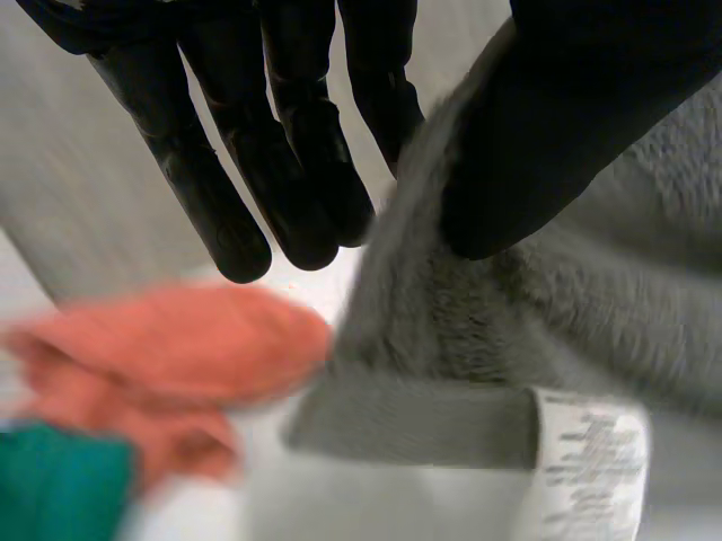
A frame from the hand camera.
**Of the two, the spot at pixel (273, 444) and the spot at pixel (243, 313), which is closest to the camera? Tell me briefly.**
The spot at pixel (273, 444).

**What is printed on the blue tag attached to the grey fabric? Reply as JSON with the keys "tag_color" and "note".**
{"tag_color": "white", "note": "The tag on the grey fabric is white, not blue, and its small print is too blurry to read."}

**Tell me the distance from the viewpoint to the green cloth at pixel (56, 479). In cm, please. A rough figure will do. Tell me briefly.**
Approximately 26 cm.

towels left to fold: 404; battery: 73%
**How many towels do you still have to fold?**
I still have 404 towels to fold.

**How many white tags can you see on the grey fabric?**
Just one

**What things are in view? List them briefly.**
Black robot hand, fuzzy grey fabric with a white tag, orange-red cloth, green cloth, pale surface

